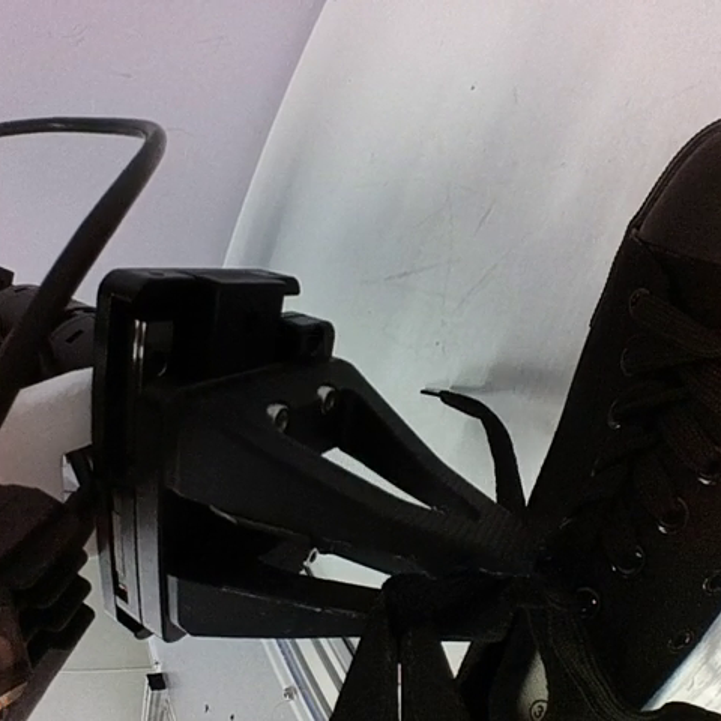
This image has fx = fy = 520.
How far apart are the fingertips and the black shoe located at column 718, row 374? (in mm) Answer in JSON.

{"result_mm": 92}

